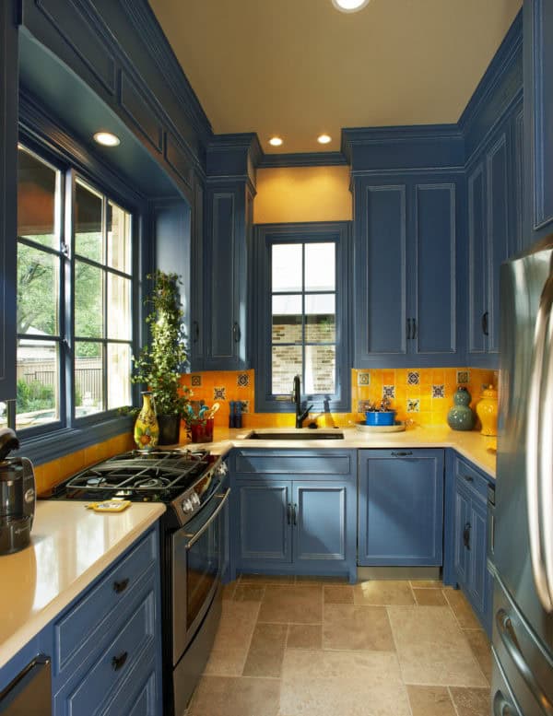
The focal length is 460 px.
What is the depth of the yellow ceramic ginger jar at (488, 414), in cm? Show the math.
Opposite edges: (488, 386), (488, 436)
Actual size ≈ 32.6 cm
Size in the image = 436 - 386 = 50 px
Distance from the camera = focal length · actual size / size in the image = 460 · 32.6 / 50 = 299.9 cm
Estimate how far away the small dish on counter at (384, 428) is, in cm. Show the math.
Opposite edges: (355, 428), (405, 427)
Actual size ≈ 34.2 cm
Size in the image = √((405 - 355)² + (428 - 427)²) = 50 px
Distance from the camera = focal length · actual size / size in the image = 460 · 34.2 / 50 = 314.6 cm
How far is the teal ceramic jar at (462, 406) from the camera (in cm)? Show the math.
Opposite edges: (461, 386), (461, 431)
Actual size ≈ 31.5 cm
Size in the image = 431 - 386 = 45 px
Distance from the camera = focal length · actual size / size in the image = 460 · 31.5 / 45 = 322.0 cm
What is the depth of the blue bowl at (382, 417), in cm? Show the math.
Opposite edges: (365, 418), (395, 418)
Actual size ≈ 20.8 cm
Size in the image = 395 - 365 = 30 px
Distance from the camera = focal length · actual size / size in the image = 460 · 20.8 / 30 = 318.9 cm
